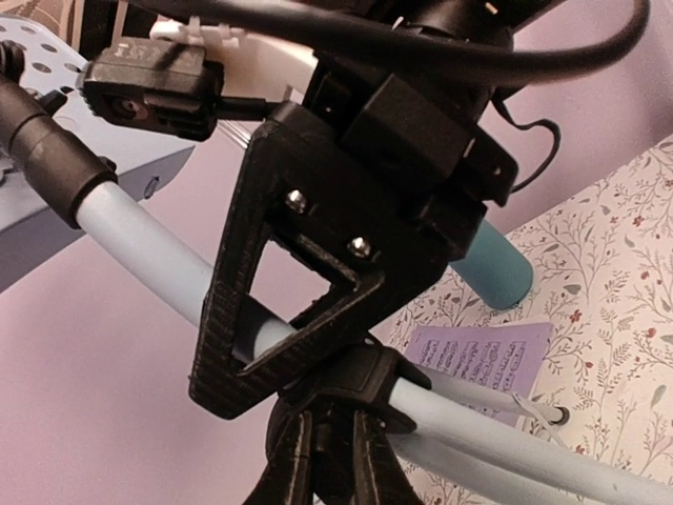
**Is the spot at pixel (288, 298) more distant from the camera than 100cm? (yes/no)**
no

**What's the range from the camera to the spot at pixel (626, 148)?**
45.8cm

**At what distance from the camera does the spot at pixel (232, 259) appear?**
9.2cm

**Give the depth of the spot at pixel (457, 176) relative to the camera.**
9.0cm

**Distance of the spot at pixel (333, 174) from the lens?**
9.2cm

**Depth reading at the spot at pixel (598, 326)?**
33.4cm

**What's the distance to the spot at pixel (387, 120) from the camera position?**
8.0cm

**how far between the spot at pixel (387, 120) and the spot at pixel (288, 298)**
67.1cm

